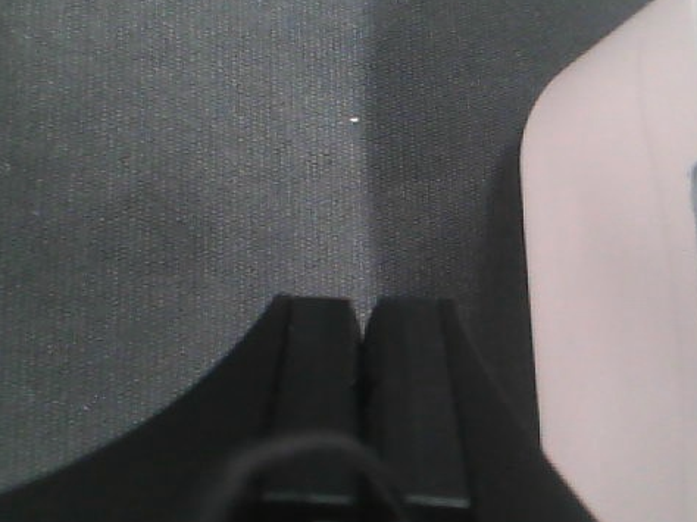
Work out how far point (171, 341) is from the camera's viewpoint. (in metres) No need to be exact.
It's roughly 0.26 m from the lens.
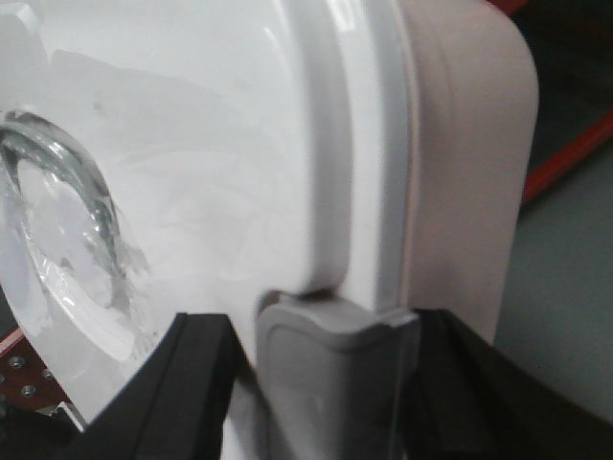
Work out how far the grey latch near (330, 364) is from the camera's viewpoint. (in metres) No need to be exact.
It's roughly 0.09 m from the lens.
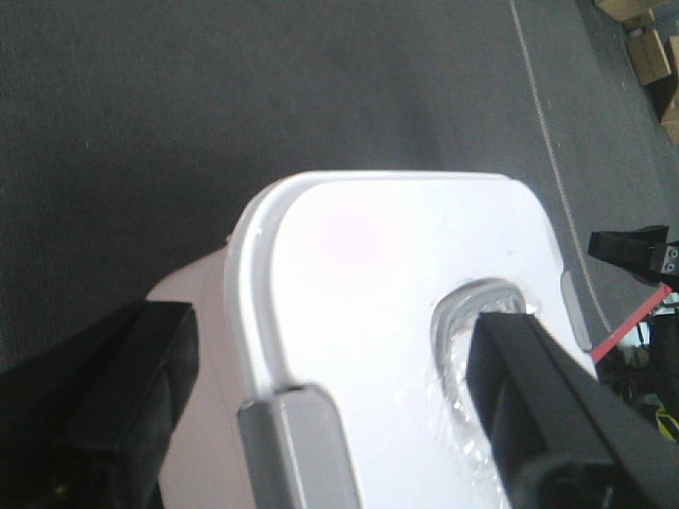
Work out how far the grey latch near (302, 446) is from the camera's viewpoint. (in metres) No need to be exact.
It's roughly 0.18 m from the lens.
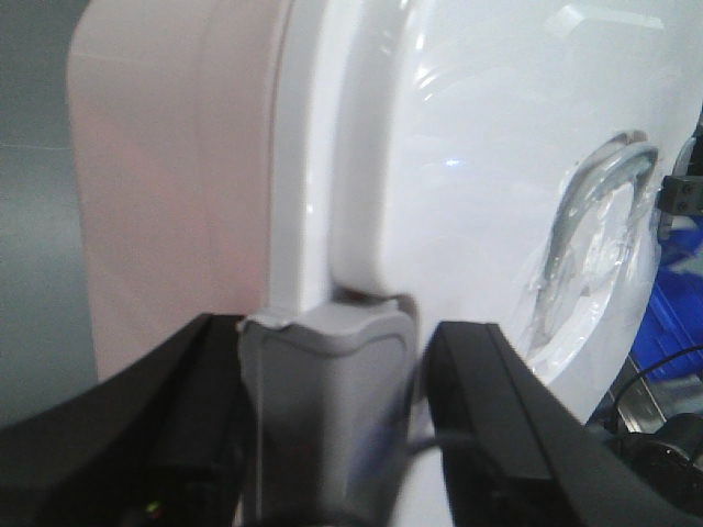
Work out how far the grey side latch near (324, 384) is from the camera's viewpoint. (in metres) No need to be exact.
It's roughly 0.09 m from the lens.
